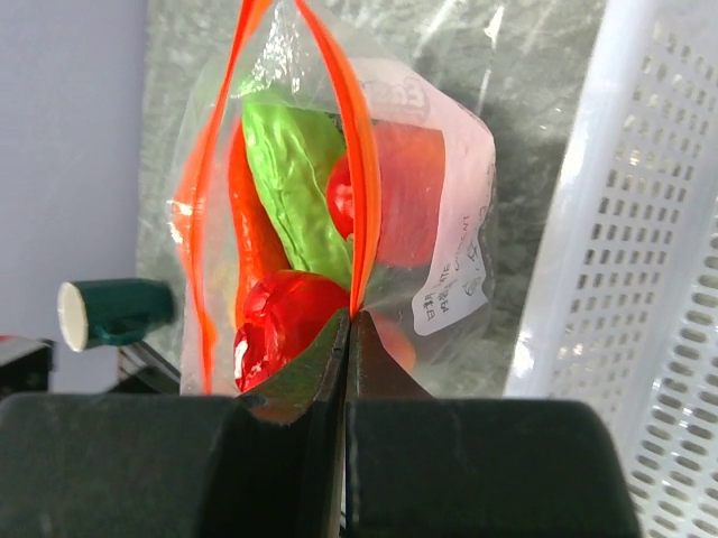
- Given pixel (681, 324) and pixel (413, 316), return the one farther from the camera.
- Pixel (681, 324)
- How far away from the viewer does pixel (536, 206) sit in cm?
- 27.5 centimetres
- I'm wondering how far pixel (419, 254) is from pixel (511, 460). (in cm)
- 15.4 centimetres
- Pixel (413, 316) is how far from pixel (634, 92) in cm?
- 11.8 centimetres
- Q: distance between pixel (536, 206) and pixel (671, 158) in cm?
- 8.8 centimetres
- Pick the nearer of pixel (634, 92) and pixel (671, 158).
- Pixel (634, 92)
